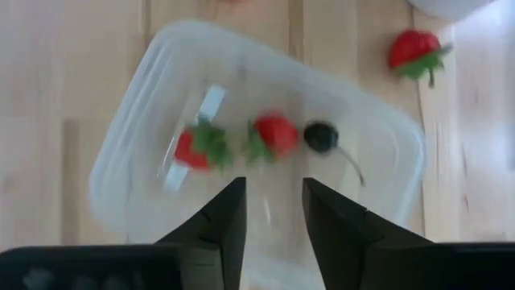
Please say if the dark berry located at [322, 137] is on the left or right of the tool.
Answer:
Right, judging by the image.
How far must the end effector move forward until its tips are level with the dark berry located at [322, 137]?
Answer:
About 7.7 cm along the axis.
